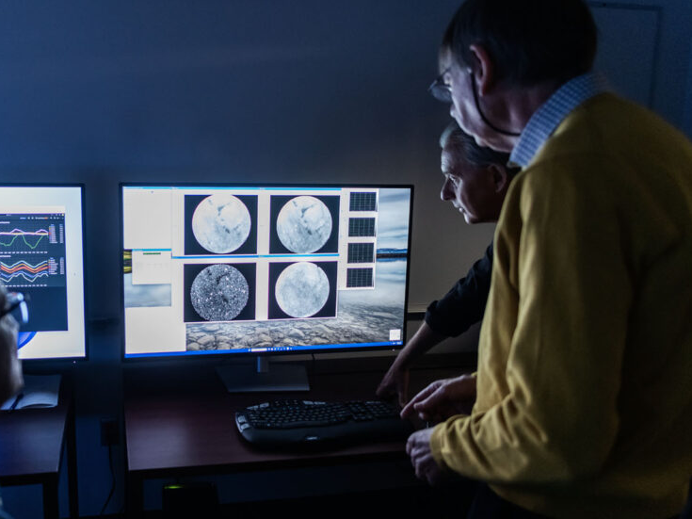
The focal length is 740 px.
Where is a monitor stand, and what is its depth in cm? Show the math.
Pixel: (264, 377)
Endpoints: (218, 376), (308, 378)
Span in pixels = √((308 − 218)² + (378 − 376)²) = 90 px
Physical span ≈ 23.6 cm
Distance = focal length × physical span ÷ span in pixels = 740 × 23.6 ÷ 90 = 194.0 cm
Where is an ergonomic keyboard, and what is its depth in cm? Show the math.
Pixel: (320, 423)
Endpoints: (237, 425), (409, 423)
Span in pixels = √((409 − 237)² + (425 − 423)²) = 172 px
Physical span ≈ 37.7 cm
Distance = focal length × physical span ÷ span in pixels = 740 × 37.7 ÷ 172 = 162.2 cm
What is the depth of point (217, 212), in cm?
180.3
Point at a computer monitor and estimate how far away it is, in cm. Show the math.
Pixel: (263, 268)
Endpoints: (124, 274), (408, 262)
Span in pixels = √((408 − 124)² + (274 − 262)²) = 284 px
Physical span ≈ 71.0 cm
Distance = focal length × physical span ÷ span in pixels = 740 × 71.0 ÷ 284 = 185.0 cm
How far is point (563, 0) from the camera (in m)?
1.166
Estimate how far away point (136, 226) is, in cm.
177.5
